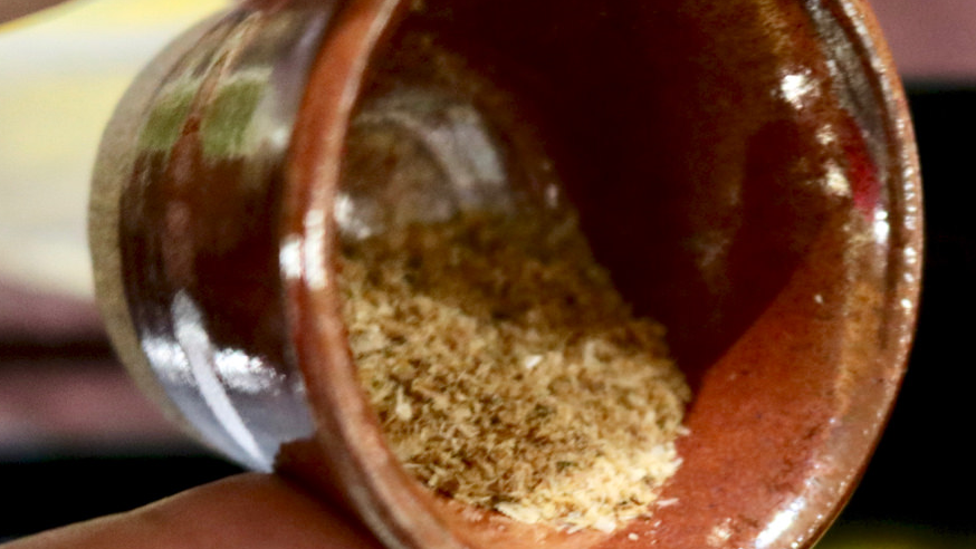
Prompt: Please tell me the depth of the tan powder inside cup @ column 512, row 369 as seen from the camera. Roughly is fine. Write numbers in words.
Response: eleven centimetres

